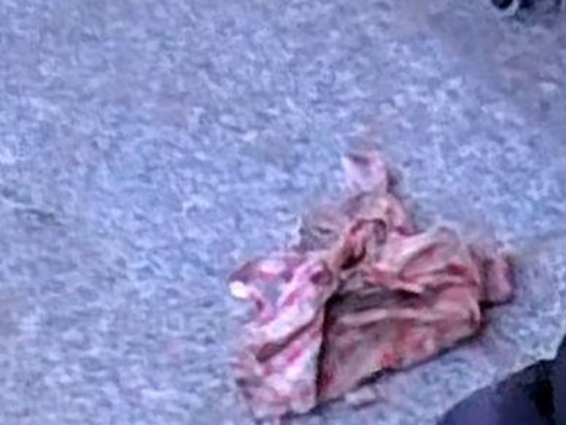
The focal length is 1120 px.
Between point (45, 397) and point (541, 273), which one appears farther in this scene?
point (541, 273)

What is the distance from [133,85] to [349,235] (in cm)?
20.8

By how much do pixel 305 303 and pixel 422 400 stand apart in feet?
0.285

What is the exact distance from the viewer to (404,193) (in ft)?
2.353

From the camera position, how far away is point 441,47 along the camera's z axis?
0.804 metres

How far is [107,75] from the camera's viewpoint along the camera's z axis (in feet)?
2.532

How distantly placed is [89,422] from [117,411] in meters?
0.017

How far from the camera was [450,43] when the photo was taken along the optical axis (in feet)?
2.641

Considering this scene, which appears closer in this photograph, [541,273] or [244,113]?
[541,273]

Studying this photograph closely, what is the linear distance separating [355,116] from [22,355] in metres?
0.280

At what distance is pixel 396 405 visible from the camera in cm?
61.5

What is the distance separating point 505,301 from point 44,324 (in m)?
0.270

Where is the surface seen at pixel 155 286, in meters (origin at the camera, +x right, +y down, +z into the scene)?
(-0.076, 0.044, 0.664)

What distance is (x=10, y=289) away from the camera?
65.6cm

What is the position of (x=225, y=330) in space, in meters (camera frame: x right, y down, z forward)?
(-0.033, 0.068, 0.644)

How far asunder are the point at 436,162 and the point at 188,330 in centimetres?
20.5

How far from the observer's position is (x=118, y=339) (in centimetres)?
63.9

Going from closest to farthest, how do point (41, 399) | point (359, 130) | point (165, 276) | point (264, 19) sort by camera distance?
point (41, 399)
point (165, 276)
point (359, 130)
point (264, 19)

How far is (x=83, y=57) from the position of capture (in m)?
0.784

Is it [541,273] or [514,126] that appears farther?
[514,126]

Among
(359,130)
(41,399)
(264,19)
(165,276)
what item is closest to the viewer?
(41,399)

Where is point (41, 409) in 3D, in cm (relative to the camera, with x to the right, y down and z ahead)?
(-13.3, 10.8, 60.5)

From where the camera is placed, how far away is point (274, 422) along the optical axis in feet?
1.970
